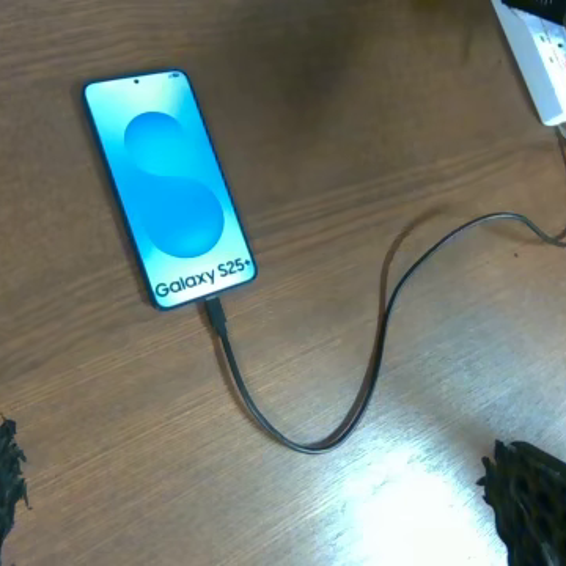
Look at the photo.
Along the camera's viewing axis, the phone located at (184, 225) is 34.4 cm out.
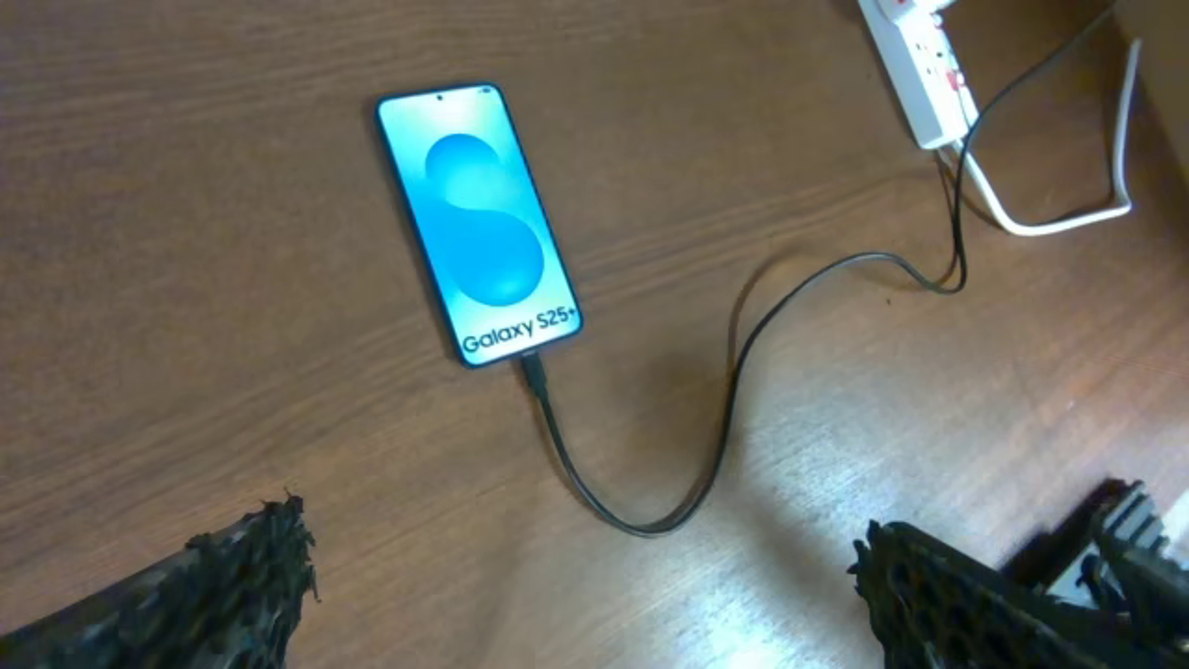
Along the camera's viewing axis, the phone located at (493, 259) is 34.3 cm out.
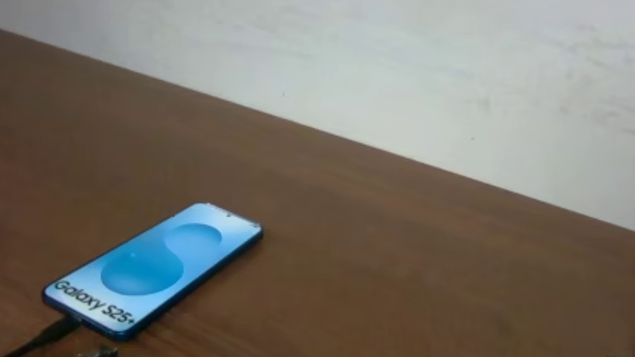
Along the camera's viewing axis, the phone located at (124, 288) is 34.1 cm out.
